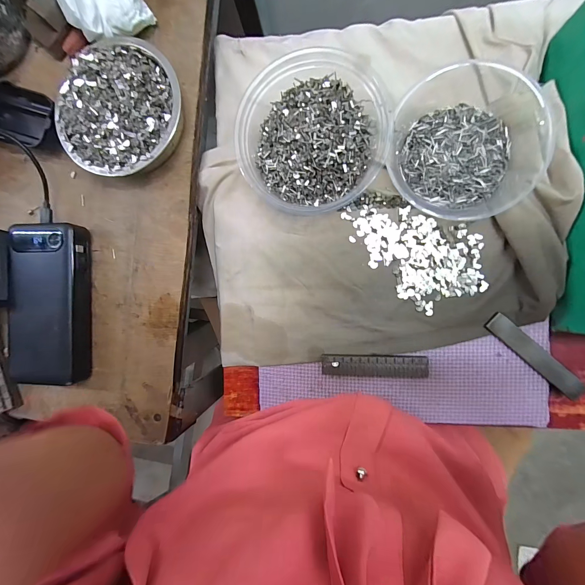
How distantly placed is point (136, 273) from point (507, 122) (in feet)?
1.201

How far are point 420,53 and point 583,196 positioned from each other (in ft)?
0.649

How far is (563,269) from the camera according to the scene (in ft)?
0.774

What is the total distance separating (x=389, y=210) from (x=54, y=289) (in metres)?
0.325

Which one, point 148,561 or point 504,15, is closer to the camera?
point 148,561

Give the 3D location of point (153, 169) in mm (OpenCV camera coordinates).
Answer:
(-134, -119, 279)

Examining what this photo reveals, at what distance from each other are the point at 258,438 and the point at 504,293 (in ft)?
0.829

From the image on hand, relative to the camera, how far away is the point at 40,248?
0.272 metres

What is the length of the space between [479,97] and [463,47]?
52mm

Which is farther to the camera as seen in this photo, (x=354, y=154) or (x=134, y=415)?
(x=134, y=415)

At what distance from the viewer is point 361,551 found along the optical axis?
5.82 inches

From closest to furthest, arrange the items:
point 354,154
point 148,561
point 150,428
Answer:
point 148,561 → point 354,154 → point 150,428

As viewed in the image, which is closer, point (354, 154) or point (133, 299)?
point (354, 154)

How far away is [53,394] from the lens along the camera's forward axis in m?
0.298

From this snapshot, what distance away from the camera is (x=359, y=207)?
283 mm

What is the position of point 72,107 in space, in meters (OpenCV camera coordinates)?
(-0.201, -0.169, 0.264)

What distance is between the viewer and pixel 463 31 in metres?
0.277

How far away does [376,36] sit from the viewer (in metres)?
0.291

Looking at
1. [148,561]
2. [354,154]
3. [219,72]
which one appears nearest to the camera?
[148,561]

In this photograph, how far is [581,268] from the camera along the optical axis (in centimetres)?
22.7

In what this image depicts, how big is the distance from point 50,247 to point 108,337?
0.326 ft

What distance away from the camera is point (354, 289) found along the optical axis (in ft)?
0.929

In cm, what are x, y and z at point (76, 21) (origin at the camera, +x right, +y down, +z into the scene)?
(-20.0, -25.0, 26.7)
